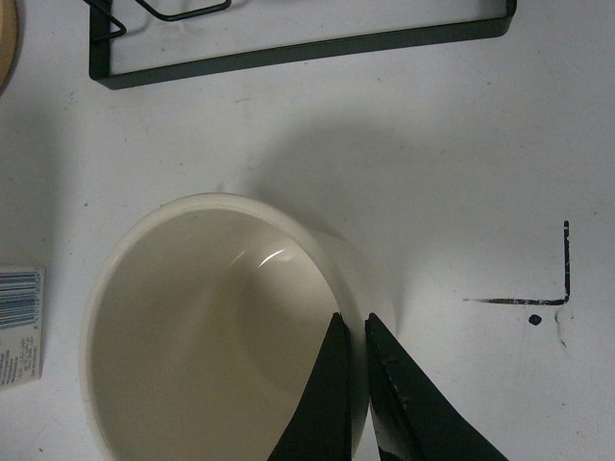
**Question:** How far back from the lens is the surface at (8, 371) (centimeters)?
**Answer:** That's 21.9 cm.

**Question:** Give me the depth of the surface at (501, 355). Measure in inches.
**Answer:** Close to 6.6 in.

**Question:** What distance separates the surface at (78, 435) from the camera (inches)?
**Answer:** Somewhere near 9.0 in.

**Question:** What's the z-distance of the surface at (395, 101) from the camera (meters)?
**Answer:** Somewhere near 0.188 m.

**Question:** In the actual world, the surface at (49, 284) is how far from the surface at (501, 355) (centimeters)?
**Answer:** It comes to 26.2 cm.

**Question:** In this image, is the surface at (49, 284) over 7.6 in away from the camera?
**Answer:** yep

